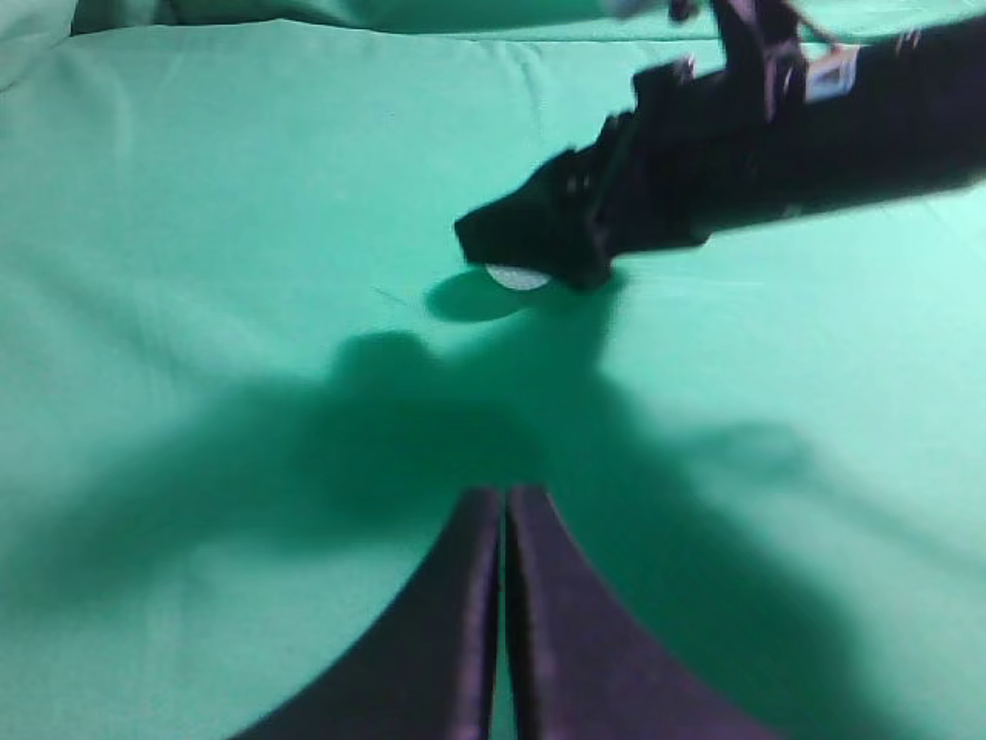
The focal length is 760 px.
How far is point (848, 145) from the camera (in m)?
0.23
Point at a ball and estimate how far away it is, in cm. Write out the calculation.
Pixel: (515, 279)
Edge pixels: (489, 274), (545, 285)
Span in pixels = √((545 − 489)² + (285 − 274)²) = 57 px
Physical span ≈ 2.7 cm
Depth = focal length × physical span / span in pixels = 760 × 2.7 / 57 = 36.0 cm
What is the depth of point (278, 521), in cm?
28.8
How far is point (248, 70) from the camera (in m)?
0.55
